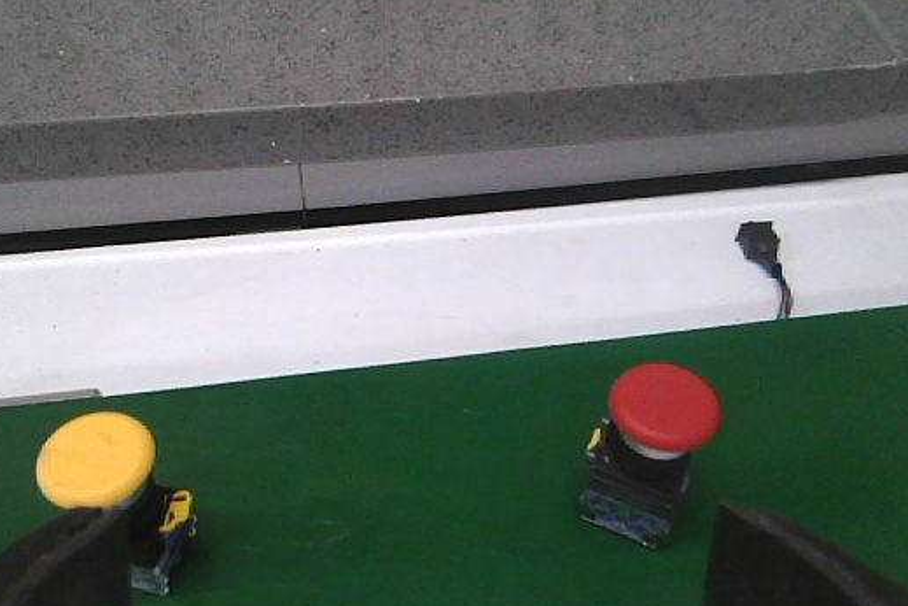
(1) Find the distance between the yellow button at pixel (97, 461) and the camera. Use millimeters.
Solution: 279 millimeters.
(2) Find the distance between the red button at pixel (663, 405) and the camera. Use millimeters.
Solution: 294 millimeters.
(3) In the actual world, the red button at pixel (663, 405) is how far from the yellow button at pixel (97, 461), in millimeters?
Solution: 189 millimeters.
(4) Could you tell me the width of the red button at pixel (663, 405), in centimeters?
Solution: 3.7 centimeters.
